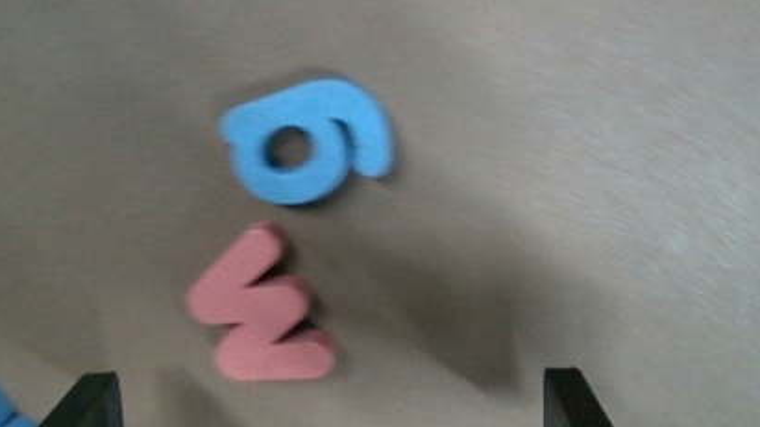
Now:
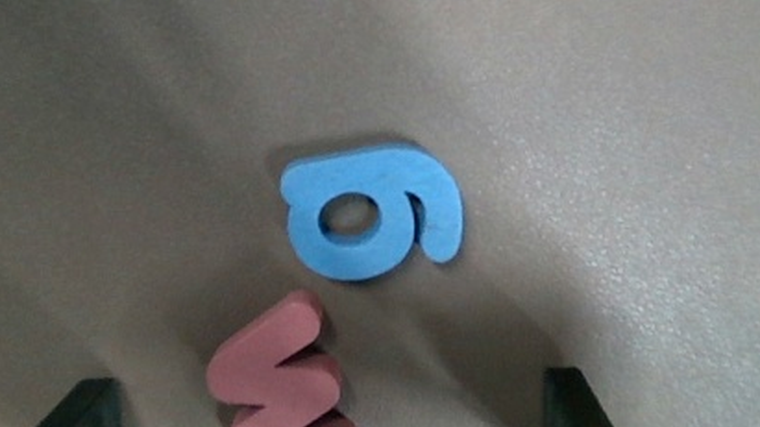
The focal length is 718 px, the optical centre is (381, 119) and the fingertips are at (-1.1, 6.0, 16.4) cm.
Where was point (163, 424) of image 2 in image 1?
[164, 350]
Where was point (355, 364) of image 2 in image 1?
[318, 276]
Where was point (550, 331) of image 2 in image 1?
[498, 245]
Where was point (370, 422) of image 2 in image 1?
[341, 327]
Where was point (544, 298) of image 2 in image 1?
[486, 210]
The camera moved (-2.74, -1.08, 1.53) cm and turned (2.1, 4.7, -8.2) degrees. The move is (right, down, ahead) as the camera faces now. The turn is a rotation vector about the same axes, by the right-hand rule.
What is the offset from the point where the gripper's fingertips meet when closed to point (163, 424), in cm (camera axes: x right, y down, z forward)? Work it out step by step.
In image 1: (164, 350)
Lens distortion: small
Corrected for the turn = (164, 350) rotated by (-2.1, -4.7, 8.2) degrees = (61, 348)
Shift in x = 61 - 163 = -102 px
Pixels from centre = 61 - 381 = -320 px
Depth = (focal length * move right - pixels from centre * move ahead) / shift = (718 * (-2.74) - (-320) * 1.53) / (-102) = (-1967.32 - (-489.6)) / (-102) = -1477.72 / (-102) = 14.5 cm
Right of the camera = (x - centre x) * depth / focal length = (163 - 381) * 14.5 / 718 = -4.4 cm
Down from the camera = (y - centre y) * depth / focal length = (424 - 119) * 14.5 / 718 = 6.2 cm
From the fingertips = (right, down, depth) - fingertips = (-4.4, 6.2, 14.5) - (-1.1, 6.0, 16.4) = (-3.3, 0.2, -1.9) cm
Is that point where the fingertips would close? maybe
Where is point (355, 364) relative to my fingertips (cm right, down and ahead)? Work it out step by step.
In image 1: (318, 276)
Lens distortion: small
Corrected for the turn = (318, 276) rotated by (-2.1, -4.7, 8.2) degrees = (233, 291)
Shift in x = 233 - 355 = -122 px
Pixels from centre = 233 - 381 = -148 px
Depth = (focal length * move right - pixels from centre * move ahead) / shift = (718 * (-2.74) - (-148) * 1.53) / (-122) = (-1967.32 - (-226.44)) / (-122) = -1740.88 / (-122) = 14.3 cm
Right of the camera = (x - centre x) * depth / focal length = (355 - 381) * 14.3 / 718 = -0.5 cm
Down from the camera = (y - centre y) * depth / focal length = (364 - 119) * 14.3 / 718 = 4.9 cm
From the fingertips = (right, down, depth) - fingertips = (-0.5, 4.9, 14.3) - (-1.1, 6.0, 16.4) = (0.6, -1.1, -2.1) cm
Is that point where the fingertips would close? maybe
